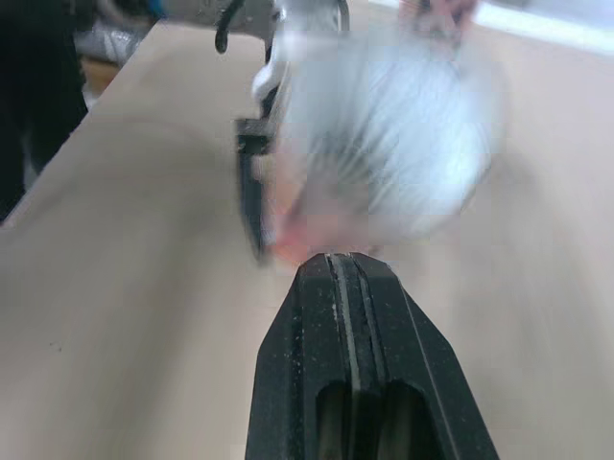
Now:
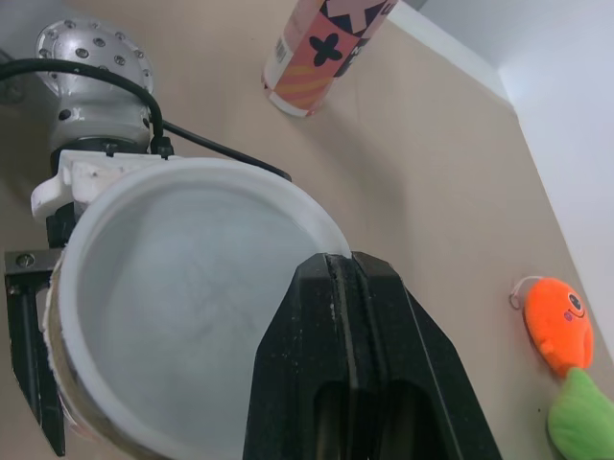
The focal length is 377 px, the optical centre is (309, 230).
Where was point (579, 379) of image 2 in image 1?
out of view
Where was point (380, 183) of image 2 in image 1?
[503, 168]
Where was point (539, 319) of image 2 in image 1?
out of view
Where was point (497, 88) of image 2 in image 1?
out of view
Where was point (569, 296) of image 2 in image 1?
out of view
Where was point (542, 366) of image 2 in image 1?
out of view
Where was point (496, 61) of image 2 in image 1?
out of view
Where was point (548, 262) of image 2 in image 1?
out of view
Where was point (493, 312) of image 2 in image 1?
out of view
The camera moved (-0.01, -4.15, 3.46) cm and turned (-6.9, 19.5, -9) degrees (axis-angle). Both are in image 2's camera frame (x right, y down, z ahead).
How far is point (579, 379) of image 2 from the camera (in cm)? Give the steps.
Same point in image 1: out of view, so can't triangulate
Estimated depth ≈ 34.3 cm
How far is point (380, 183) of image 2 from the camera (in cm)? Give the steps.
Same point in image 1: (503, 168)
Lens distortion: small
Corrected for the turn = (503, 168) rotated by (6.9, -19.5, 9) degrees = (373, 149)
Parallax in y = 149 - 183 = -34 px
Pixels from centre = 149 - 230 = -81 px
Depth = (focal length · move down - pixels from centre · move ahead) / parallax = (377 · (-4.15) - (-81) · 3.46) / (-34) = (-1564.55 - (-280.26)) / (-34) = -1284.29 / (-34) = 37.8 cm
